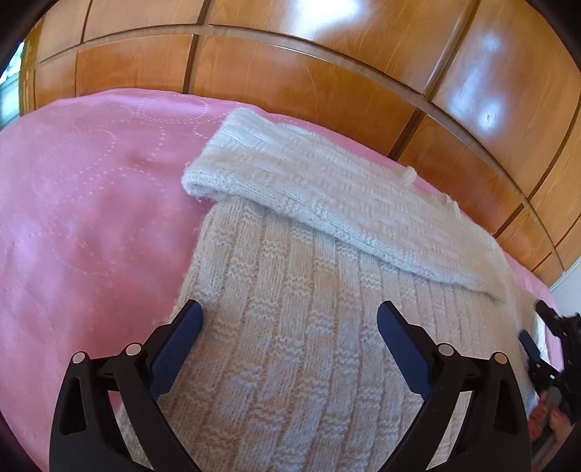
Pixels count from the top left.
Q: What's the range from the camera to the wooden panelling located at column 326, row 73? (Unit: centimetres)
A: It's 27.6 centimeters away.
Q: Identify the one closer to the camera: the spot at pixel column 174, row 289 or the spot at pixel column 226, row 59.
A: That's the spot at pixel column 174, row 289.
Q: depth of the spot at pixel column 227, row 196
(Unit: centimetres)
A: The depth is 15.6 centimeters.
Q: Please tell me the depth of the spot at pixel column 282, row 316 as seen from the camera. (Unit: centimetres)
A: Maybe 12.1 centimeters.
Q: Is the spot at pixel column 291, row 312 farther from the camera than the spot at pixel column 220, row 121?
A: No
Q: Would you say the spot at pixel column 147, row 265 sits under 23 centimeters away from the camera?
A: Yes
Q: Please compute the straight-line distance between the wooden panelling located at column 326, row 73 and the spot at pixel column 147, row 265. (Unit: centimetres)
A: It comes to 35.5 centimeters.
